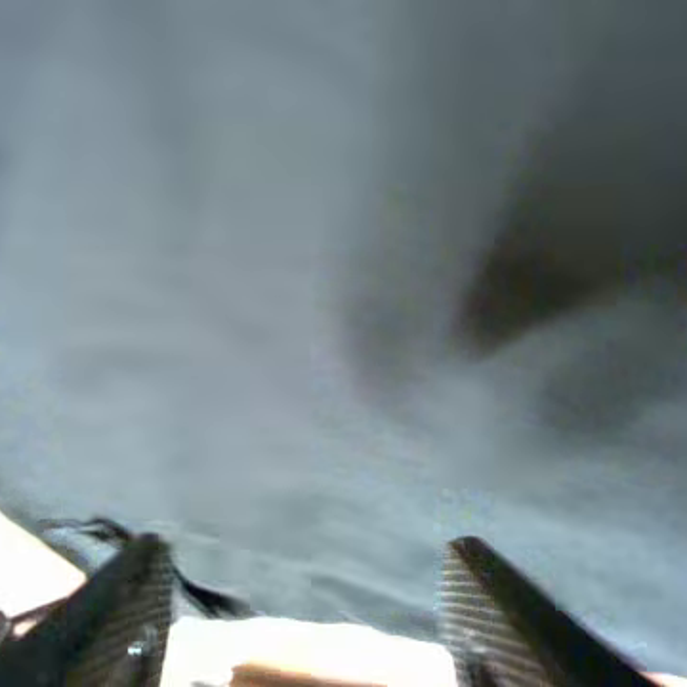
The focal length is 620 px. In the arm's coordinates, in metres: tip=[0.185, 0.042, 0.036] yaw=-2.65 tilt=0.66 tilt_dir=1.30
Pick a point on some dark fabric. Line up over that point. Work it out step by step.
Dark fabric: at (346, 279)
Going straight down, the gripper lands at: (423, 350)
Error right in the picture: about -0.018 m
Error up in the picture: about 0.012 m
Picture right, in the arm's axes = (cos(yaw), sin(yaw)) = (cos(-2.65), sin(-2.65)) = (-0.882, -0.472)
Picture up, in the arm's axes = (-sin(yaw), cos(yaw)) = (0.472, -0.882)
Move = error right * picture right + error up * picture up = -0.018 * (-0.882, -0.472) + 0.012 * (0.472, -0.882) = (0.022, -0.002) m
New position = tip + move = (0.185, 0.042) + (0.022, -0.002) = (0.207, 0.040) m
Length of the move = sqrt(0.022^2 + (-0.002)^2) = 0.022 m
Lined up to begin with (within 0.02 m)? 0.022 >= 0.02, so no
